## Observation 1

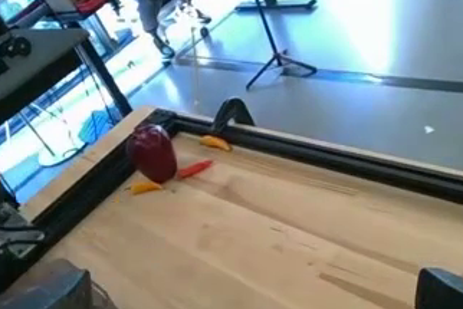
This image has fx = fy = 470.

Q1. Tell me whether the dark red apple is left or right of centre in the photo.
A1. left

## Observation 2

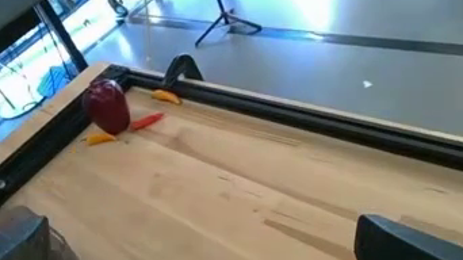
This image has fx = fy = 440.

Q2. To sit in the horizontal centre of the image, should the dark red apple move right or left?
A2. right

